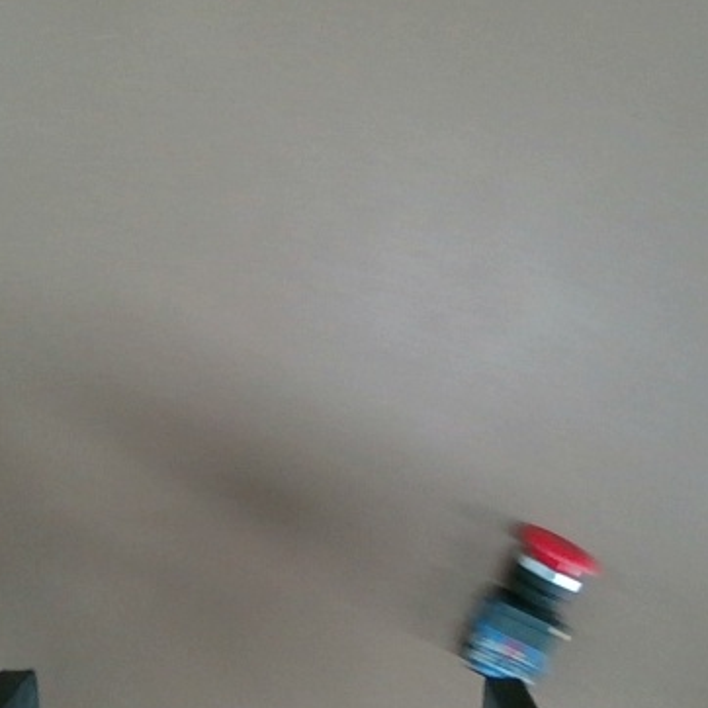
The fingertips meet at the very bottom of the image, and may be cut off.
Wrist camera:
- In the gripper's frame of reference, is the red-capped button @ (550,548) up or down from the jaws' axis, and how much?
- down: 1.1 in
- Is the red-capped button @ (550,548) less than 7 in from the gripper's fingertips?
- no
